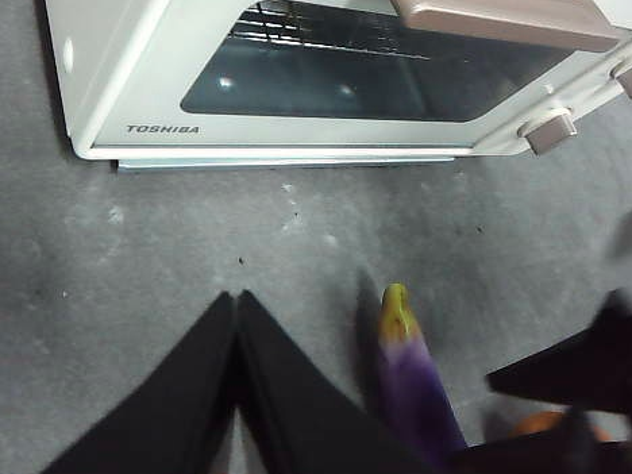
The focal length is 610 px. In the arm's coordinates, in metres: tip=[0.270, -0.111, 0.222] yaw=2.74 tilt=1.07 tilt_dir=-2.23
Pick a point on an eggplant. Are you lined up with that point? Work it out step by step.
Eggplant: pixel (415, 376)
Going straight down, the gripper lands: below the picture
Error right in the picture: about 0.184 m
Error up in the picture: about 0.062 m
Picture right, in the arm's axes = (cos(yaw), sin(yaw)) = (cos(2.74), sin(2.74)) = (-0.920, 0.391)
Picture up, in the arm's axes = (-sin(yaw), cos(yaw)) = (-0.391, -0.920)
Move = error right * picture right + error up * picture up = 0.184 * (-0.920, 0.391) + 0.062 * (-0.391, -0.920) = (-0.194, 0.015) m
New position = tip + move = (0.270, -0.111) + (-0.194, 0.015) = (0.076, -0.096) m
Distance to move = sqrt((-0.194)^2 + 0.015^2) = 0.195 m
Lined up (within 0.02 m)? 0.195 >= 0.02, so no
